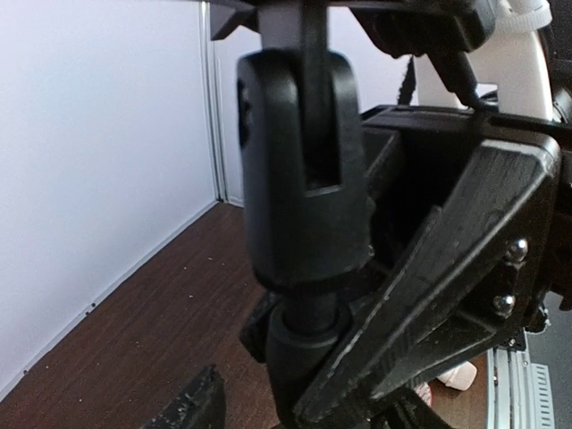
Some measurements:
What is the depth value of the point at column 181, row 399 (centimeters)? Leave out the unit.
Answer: 6.8
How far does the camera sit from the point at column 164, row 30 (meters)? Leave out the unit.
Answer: 0.531
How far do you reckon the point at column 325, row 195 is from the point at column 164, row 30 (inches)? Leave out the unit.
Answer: 27.7
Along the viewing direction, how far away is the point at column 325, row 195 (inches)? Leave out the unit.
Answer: 2.0
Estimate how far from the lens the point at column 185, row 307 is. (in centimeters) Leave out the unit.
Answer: 51.2
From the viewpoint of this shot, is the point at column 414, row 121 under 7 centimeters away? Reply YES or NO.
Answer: NO
